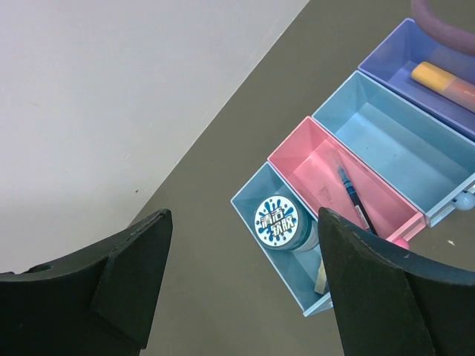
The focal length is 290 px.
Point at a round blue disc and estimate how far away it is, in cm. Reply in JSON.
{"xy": [276, 221], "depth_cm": 33.3}
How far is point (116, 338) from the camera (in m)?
0.09
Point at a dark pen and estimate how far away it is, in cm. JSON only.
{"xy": [351, 193], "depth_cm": 35.5}
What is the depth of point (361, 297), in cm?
9.2
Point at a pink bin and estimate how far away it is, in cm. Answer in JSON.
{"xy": [297, 152], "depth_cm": 39.1}
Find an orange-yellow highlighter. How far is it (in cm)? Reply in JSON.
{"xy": [445, 78], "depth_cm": 32.4}
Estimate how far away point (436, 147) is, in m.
0.32
